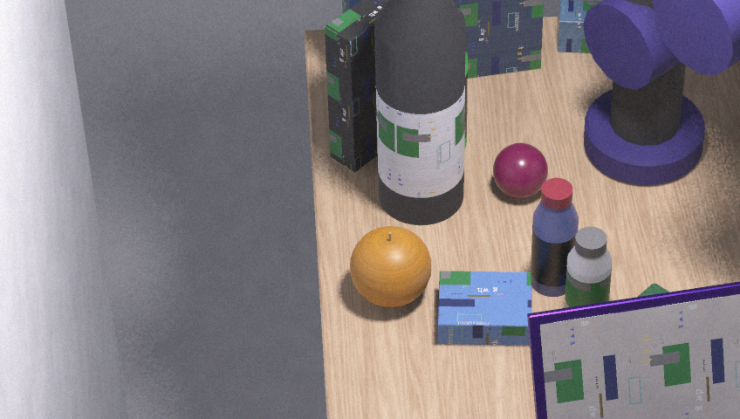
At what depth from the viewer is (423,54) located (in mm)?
2167

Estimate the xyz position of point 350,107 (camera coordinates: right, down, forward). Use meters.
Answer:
(-0.020, -0.103, 2.325)

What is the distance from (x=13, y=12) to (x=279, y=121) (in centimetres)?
143.2

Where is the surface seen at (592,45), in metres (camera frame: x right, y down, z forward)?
(0.223, -0.164, 2.297)

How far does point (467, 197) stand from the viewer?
2.360 m

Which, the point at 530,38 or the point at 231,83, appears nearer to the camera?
the point at 530,38

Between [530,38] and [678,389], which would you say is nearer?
[678,389]

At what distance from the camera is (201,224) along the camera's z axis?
332.8 cm

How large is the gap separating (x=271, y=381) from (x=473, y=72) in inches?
30.77

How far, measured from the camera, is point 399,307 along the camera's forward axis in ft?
7.397

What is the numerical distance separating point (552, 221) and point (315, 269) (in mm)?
1103

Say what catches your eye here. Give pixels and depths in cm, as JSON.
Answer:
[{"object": "ball", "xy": [520, 170], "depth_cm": 231.7}, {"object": "box", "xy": [484, 307], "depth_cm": 221.3}]

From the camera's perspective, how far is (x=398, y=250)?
7.250 ft

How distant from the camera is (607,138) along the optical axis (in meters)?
2.366

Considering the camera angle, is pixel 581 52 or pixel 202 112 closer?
pixel 581 52

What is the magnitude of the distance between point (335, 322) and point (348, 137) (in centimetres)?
21.9

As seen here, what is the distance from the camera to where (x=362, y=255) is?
87.29 inches

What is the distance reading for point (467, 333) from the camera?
220.7cm
